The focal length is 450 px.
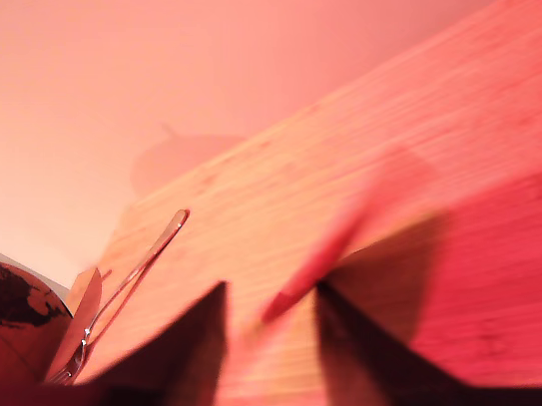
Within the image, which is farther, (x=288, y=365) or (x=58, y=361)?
(x=58, y=361)

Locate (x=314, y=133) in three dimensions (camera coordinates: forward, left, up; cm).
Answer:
(37.1, -3.6, 5.7)

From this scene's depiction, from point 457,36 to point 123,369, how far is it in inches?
12.35

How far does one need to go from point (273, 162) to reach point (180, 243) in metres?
0.117

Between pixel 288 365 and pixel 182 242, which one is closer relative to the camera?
pixel 288 365

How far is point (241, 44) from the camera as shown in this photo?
48.5 cm

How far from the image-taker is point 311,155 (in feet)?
1.155

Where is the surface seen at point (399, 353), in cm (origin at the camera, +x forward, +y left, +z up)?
(9.1, -2.5, -3.0)

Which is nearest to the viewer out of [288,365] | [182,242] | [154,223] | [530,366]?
[530,366]

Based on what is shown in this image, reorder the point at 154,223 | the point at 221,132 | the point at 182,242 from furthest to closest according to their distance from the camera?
the point at 221,132
the point at 154,223
the point at 182,242

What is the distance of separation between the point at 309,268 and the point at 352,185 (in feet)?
0.206

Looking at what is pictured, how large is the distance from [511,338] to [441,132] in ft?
0.435

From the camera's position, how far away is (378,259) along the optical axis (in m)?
0.239

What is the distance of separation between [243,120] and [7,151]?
35.1 centimetres

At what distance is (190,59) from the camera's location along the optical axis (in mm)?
505

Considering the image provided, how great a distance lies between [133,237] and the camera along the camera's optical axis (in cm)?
49.8

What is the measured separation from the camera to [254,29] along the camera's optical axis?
0.470m

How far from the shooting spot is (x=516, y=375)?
16.3 centimetres

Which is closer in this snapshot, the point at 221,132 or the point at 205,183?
the point at 205,183

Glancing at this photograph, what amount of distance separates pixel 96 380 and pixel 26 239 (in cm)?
83.2

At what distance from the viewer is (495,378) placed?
0.167m

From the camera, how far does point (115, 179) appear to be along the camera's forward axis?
66.1 cm

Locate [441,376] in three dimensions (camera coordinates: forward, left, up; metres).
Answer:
(0.083, -0.031, -0.031)
